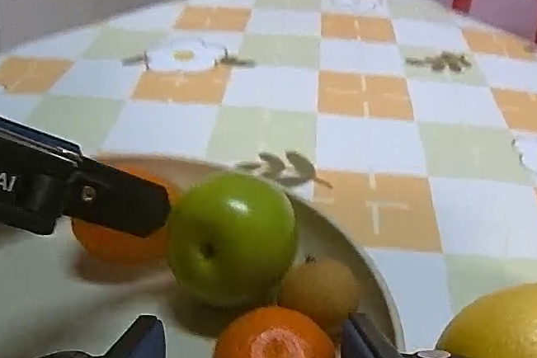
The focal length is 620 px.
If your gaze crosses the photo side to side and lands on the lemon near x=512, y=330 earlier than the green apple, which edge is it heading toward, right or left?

left

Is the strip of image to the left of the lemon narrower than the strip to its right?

no

